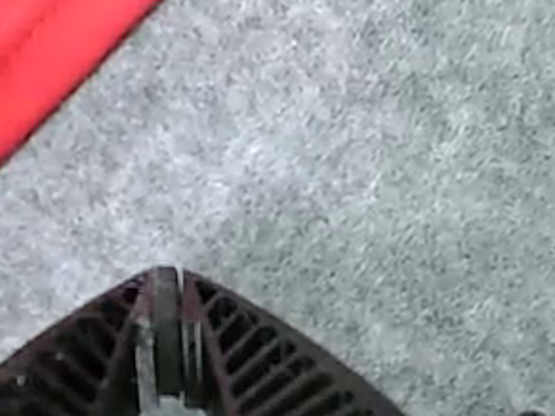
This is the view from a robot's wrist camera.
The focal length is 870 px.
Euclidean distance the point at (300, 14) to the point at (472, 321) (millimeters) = 68
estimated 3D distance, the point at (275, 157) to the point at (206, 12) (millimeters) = 30
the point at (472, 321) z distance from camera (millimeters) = 173
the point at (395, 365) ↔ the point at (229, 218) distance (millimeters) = 43
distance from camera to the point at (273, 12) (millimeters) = 161
